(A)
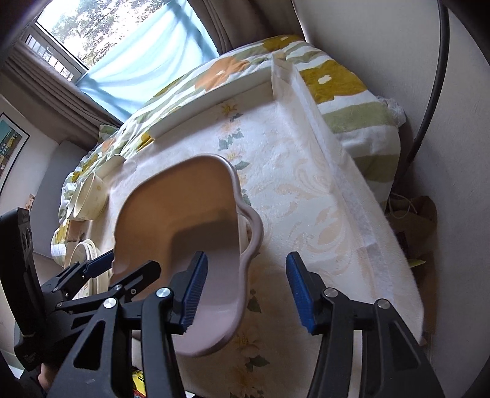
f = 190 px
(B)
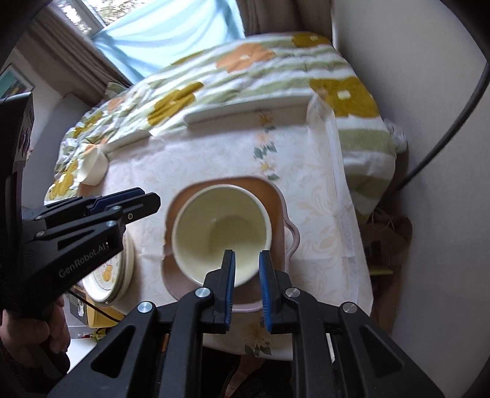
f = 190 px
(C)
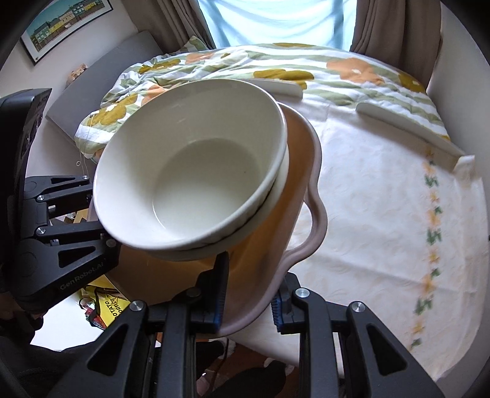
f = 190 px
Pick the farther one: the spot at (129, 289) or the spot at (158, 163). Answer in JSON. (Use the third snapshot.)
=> {"estimate": "spot at (158, 163)"}
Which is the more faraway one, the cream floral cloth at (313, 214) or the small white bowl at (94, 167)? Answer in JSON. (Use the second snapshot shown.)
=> {"estimate": "small white bowl"}
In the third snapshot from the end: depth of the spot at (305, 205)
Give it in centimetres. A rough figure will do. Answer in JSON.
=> {"estimate_cm": 16}
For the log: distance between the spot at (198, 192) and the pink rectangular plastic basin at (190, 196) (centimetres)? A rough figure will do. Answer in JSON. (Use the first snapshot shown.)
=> {"estimate_cm": 1}
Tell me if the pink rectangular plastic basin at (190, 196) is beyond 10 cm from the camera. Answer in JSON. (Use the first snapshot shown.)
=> {"estimate": true}
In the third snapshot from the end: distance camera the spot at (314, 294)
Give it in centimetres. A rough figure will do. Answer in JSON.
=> {"estimate_cm": 7}
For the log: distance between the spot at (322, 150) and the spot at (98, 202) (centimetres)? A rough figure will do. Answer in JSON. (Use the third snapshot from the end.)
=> {"estimate_cm": 41}
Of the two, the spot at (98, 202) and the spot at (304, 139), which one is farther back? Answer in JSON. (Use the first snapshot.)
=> {"estimate": "spot at (98, 202)"}
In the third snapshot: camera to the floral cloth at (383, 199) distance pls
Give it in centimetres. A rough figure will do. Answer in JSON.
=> {"estimate_cm": 20}
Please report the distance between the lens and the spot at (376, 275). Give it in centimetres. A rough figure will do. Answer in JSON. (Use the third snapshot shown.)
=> {"estimate_cm": 17}
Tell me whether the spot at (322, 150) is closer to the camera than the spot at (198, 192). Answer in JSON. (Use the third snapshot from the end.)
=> {"estimate": true}
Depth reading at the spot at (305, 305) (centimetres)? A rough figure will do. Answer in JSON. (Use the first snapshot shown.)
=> {"estimate_cm": 7}
